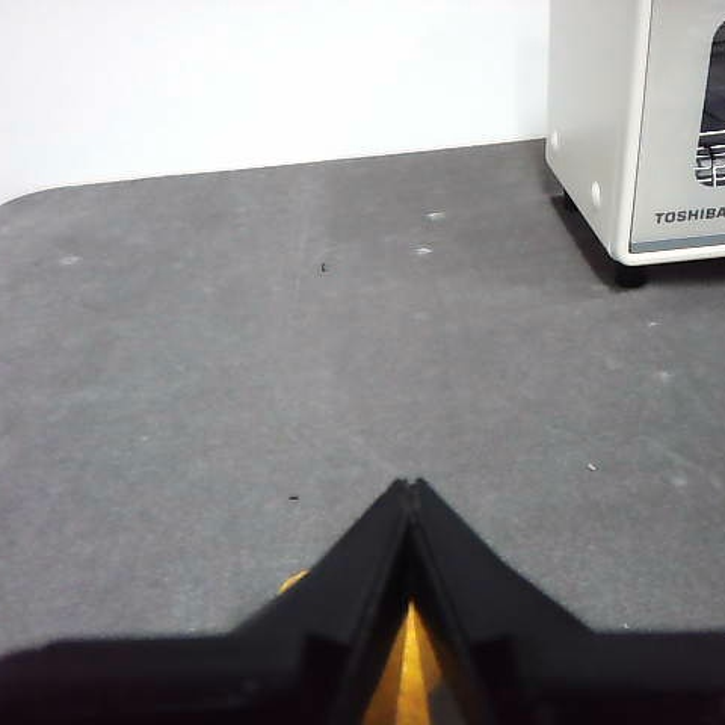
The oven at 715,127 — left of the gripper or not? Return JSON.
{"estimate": false}
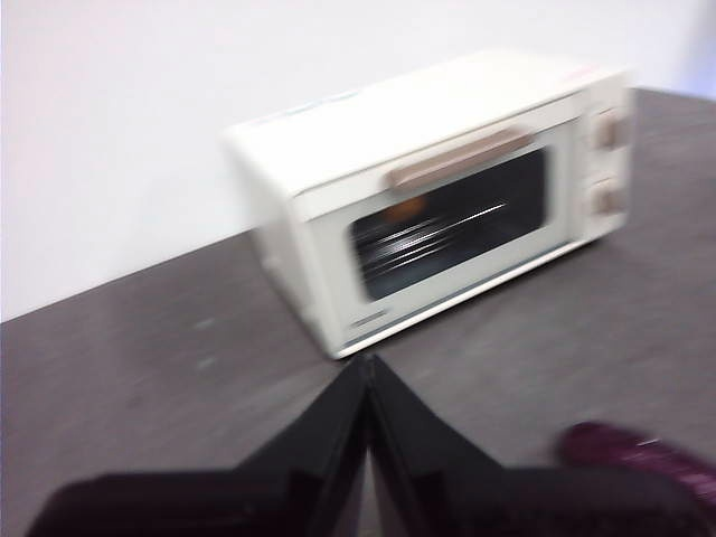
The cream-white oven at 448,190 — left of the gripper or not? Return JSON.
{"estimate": false}
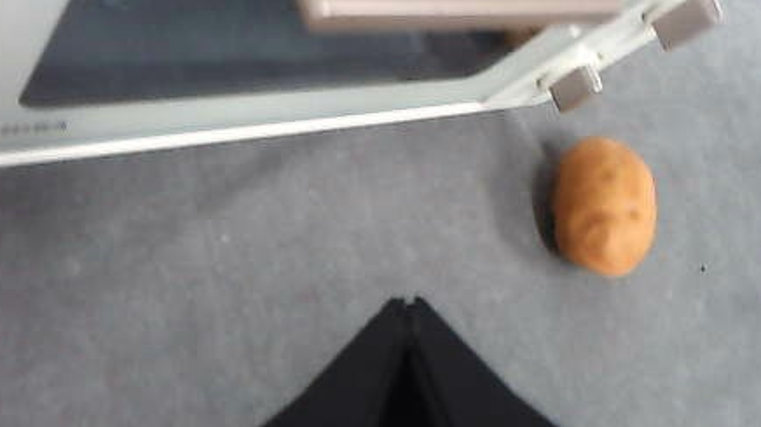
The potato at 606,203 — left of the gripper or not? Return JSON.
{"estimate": false}
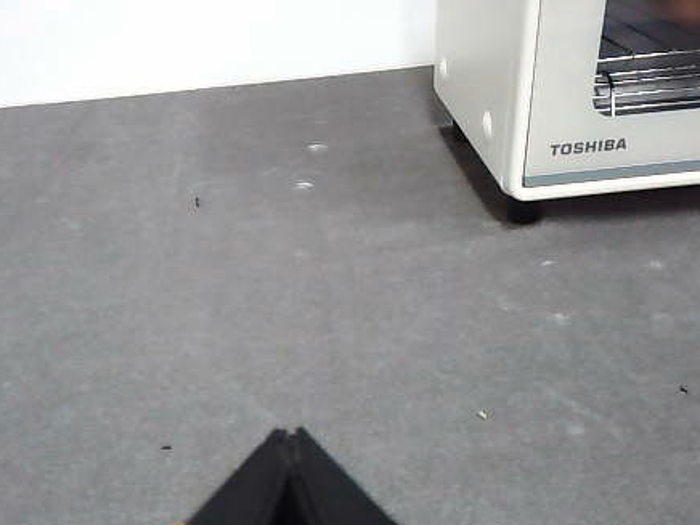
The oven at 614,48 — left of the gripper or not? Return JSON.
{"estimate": false}
